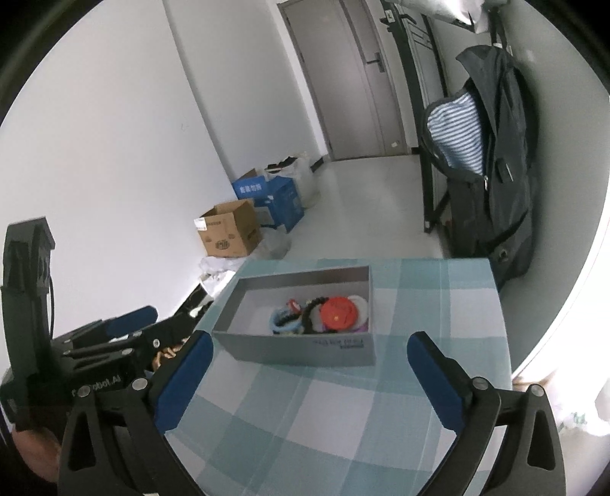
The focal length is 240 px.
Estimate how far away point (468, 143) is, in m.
0.27
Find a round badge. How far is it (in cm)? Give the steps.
Position in the image: (339, 314)
Opposite edges: (320, 314), (358, 314)
Apparent size = 358 - 320 = 38 px
True size ~ 4.4 cm
Distance from the camera = focal length * true size / apparent size = 240 * 4.4 / 38 = 27.8 cm
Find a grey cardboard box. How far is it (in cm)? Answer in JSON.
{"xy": [242, 324], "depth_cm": 30.9}
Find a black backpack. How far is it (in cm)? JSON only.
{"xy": [479, 135], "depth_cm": 26.3}
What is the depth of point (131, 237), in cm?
80.0
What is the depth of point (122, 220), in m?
0.76
